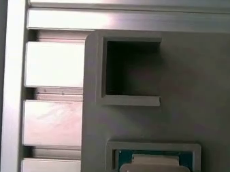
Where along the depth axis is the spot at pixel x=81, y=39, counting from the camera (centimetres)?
That's 18.9 cm.
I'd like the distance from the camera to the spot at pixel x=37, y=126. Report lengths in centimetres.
Estimated at 18.9 cm.
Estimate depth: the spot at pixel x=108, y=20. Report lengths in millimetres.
That's 186 mm.
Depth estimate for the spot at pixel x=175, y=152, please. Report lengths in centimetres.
Approximately 16.2 cm.
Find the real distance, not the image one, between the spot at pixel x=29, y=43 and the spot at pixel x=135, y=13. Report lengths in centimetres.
Just about 7.5 cm.
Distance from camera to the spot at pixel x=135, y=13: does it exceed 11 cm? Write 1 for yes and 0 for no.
1
